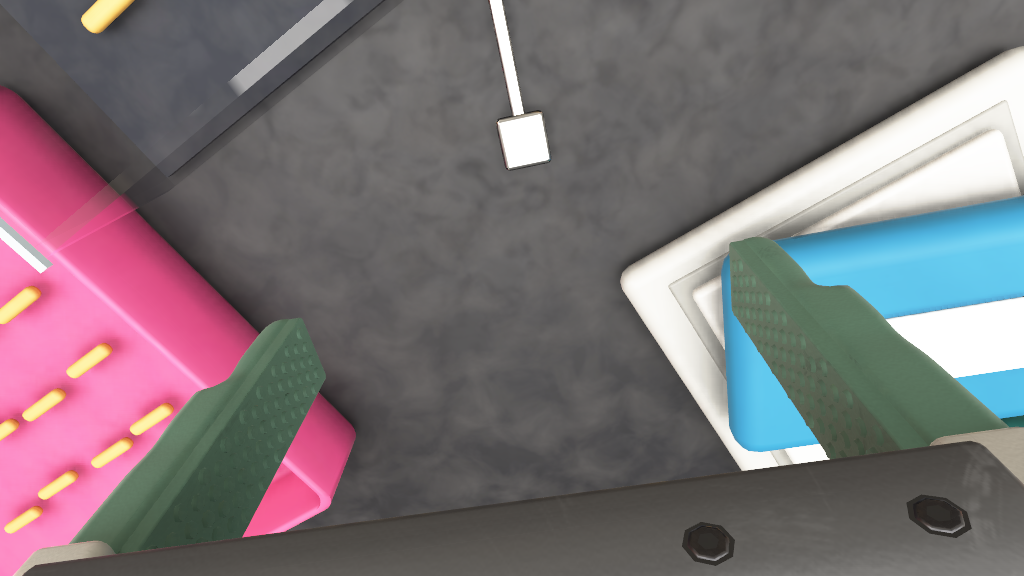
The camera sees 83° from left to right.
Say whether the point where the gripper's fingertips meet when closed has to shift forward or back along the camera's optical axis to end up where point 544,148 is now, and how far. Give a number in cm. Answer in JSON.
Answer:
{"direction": "forward", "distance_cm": 27.8}

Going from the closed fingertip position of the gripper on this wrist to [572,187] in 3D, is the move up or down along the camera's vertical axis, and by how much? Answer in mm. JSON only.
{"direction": "up", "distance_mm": 85}

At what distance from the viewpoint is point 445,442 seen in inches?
22.43

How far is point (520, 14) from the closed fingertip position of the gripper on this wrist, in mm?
313

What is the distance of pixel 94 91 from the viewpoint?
1.373ft

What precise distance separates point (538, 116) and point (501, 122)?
2.7 centimetres

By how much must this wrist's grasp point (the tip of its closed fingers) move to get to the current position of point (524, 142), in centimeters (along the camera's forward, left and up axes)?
(27.7, -0.9, 11.5)

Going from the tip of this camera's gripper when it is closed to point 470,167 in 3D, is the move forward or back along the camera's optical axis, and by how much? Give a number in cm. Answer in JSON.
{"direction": "forward", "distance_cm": 29.4}

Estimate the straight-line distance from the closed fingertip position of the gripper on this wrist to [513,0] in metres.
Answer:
0.315

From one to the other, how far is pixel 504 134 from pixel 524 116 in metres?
0.019

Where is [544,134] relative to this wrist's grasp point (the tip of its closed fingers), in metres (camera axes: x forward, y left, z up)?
(0.274, -0.023, 0.120)

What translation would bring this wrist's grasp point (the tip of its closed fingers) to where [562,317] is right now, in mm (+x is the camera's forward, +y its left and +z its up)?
(352, -43, -19)

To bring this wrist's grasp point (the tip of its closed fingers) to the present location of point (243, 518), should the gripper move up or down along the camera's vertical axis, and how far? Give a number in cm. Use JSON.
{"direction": "down", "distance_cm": 3.9}

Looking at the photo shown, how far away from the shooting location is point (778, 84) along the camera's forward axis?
41.5 cm

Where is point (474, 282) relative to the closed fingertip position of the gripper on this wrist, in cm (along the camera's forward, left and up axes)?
(33.8, 3.2, 1.1)

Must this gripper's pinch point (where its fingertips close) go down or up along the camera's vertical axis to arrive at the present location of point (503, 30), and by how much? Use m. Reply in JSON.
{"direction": "up", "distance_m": 0.184}

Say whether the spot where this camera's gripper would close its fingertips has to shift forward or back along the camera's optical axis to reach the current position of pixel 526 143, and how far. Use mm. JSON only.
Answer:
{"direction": "forward", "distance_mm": 277}

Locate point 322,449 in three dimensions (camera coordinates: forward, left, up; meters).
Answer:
(0.505, 0.165, -0.141)

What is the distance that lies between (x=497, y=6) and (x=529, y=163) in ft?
0.357

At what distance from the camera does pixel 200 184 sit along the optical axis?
1.498ft
